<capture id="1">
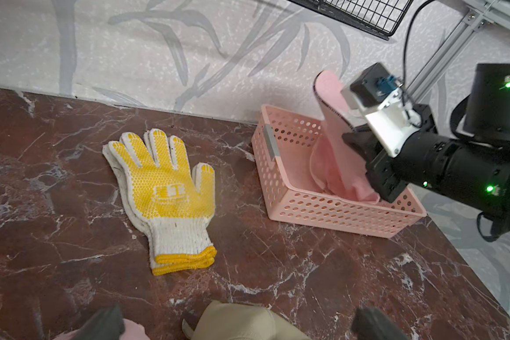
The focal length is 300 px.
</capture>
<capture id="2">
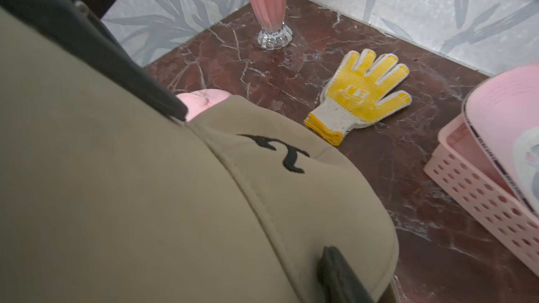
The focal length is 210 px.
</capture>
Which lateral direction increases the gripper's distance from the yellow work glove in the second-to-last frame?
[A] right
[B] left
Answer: A
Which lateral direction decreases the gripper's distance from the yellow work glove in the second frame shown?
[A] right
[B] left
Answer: A
